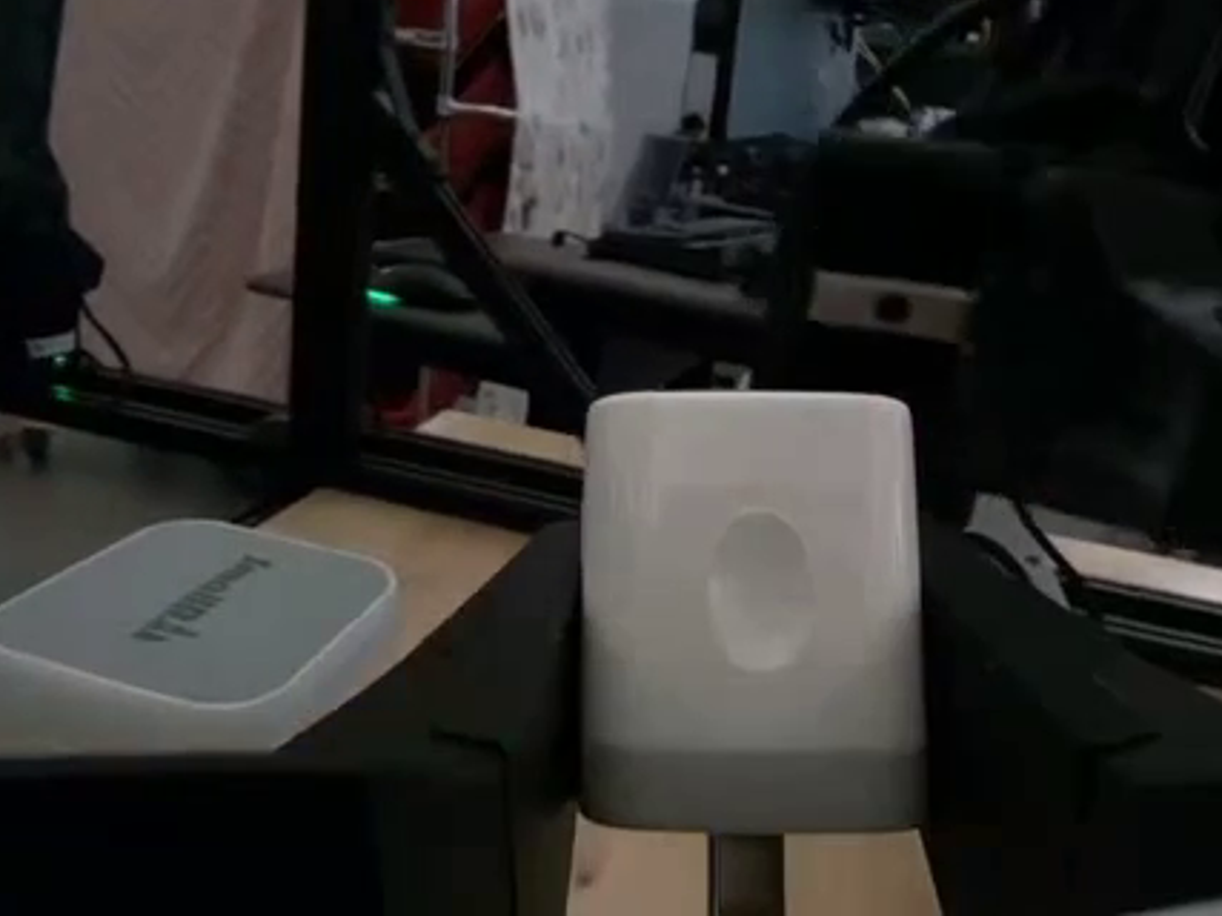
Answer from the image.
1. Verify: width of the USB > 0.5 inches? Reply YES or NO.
YES.
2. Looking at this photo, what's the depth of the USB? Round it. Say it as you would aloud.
Three inches.
